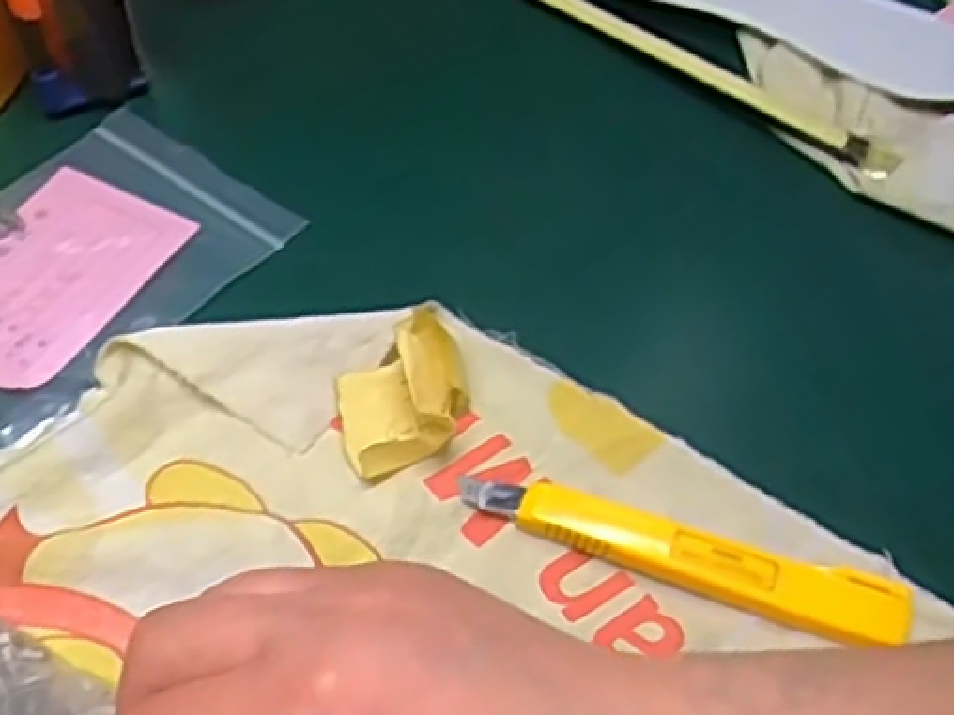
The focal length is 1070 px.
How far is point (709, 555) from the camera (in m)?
0.31
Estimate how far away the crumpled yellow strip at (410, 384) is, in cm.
33.7
